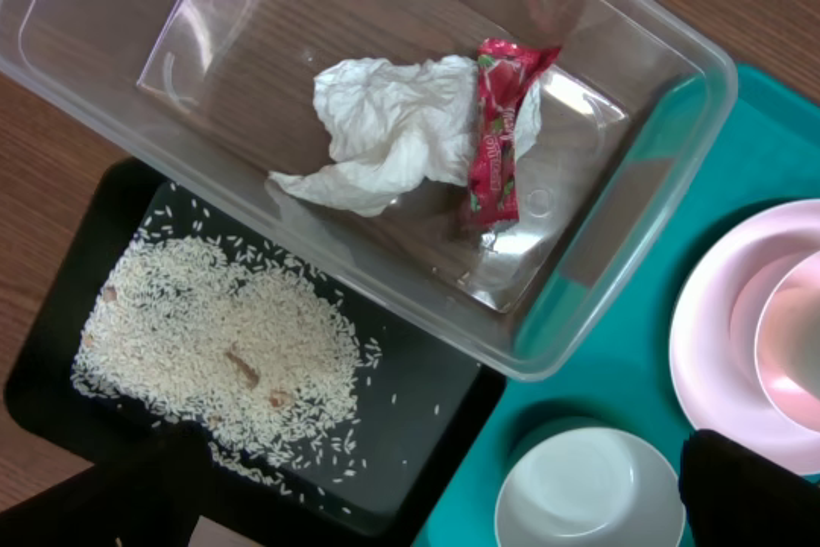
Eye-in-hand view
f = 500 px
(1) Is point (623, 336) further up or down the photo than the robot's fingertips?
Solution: Point (623, 336) is further up in the photo.
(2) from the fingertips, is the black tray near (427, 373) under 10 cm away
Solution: No.
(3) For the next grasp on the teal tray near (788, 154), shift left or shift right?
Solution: The teal tray near (788, 154)? right.
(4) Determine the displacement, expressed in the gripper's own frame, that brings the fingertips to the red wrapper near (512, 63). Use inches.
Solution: It's 1.5 in right, 2.2 in up and 9.8 in forward in the gripper's frame.
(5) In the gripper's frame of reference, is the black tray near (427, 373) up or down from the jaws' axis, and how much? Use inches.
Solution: The gripper's vertical error to the black tray near (427, 373), expressed in its own frame, is 5.5 in down.
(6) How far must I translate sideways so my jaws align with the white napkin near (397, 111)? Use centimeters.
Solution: My estimate is 3.0 cm left.
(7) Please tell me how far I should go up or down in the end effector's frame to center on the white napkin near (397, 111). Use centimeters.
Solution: It's 3.2 cm up in the gripper's frame.
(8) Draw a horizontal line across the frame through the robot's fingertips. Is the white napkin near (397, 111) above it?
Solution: Yes.
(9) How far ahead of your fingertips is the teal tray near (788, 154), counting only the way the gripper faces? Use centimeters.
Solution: Around 26.0 cm to go.
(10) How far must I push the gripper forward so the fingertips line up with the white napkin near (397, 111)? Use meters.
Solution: 0.228 m more.
